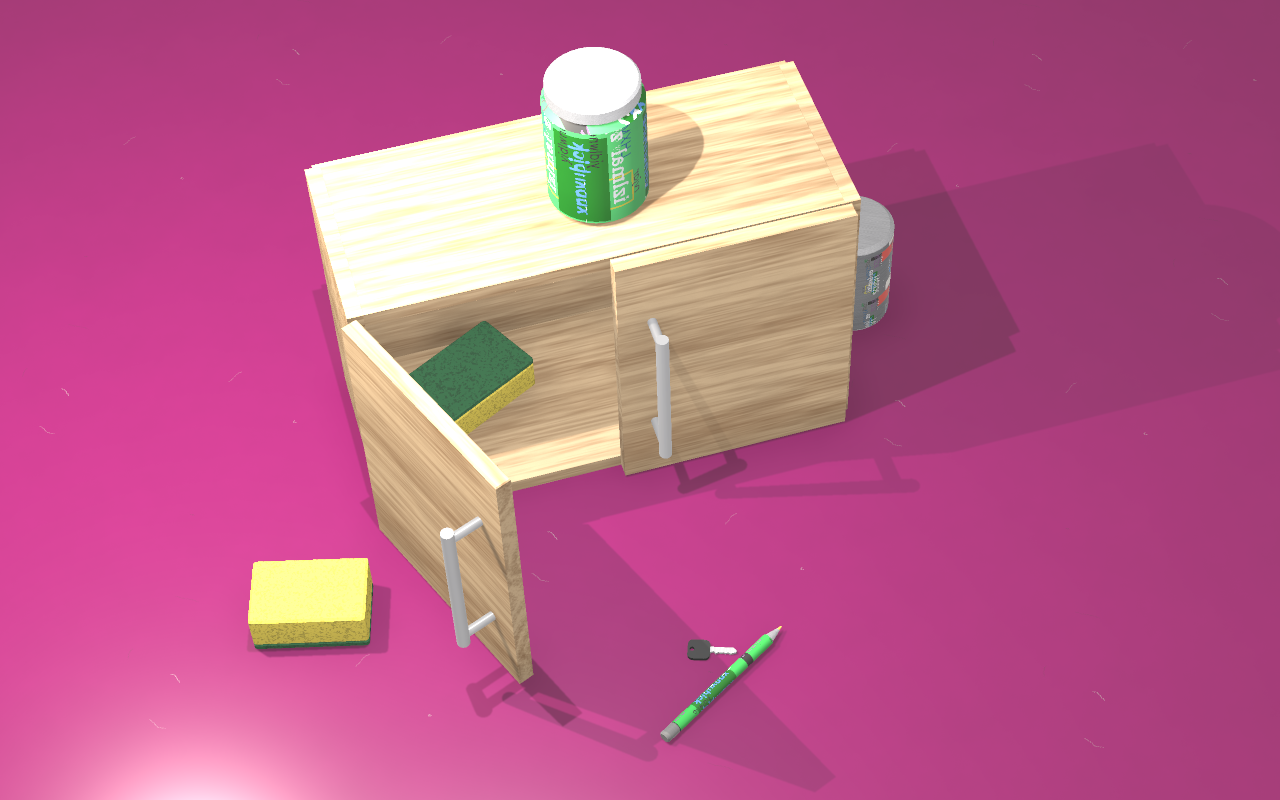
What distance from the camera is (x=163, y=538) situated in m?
2.049

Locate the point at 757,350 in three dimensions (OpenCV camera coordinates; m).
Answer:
(0.099, -0.042, 1.995)

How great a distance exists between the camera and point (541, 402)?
6.945 feet

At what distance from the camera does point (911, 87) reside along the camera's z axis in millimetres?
2379

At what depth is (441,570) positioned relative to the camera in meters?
1.957

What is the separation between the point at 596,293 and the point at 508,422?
0.155 meters

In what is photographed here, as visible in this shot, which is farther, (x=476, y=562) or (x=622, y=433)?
(x=622, y=433)

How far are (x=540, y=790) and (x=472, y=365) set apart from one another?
0.411 metres

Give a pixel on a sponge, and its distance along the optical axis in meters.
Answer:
[476,376], 2.091 meters

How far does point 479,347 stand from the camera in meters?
2.112

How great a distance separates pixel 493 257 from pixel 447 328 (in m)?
0.275

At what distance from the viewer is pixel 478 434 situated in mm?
2096

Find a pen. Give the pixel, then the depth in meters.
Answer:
(718, 686), 1.927 meters

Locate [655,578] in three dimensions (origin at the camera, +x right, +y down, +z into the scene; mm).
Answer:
(13, 152, 2008)

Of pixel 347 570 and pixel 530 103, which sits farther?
pixel 530 103

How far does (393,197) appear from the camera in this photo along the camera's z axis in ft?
6.320

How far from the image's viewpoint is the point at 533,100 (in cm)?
238.2

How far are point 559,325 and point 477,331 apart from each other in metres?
0.088

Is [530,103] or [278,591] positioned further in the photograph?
[530,103]
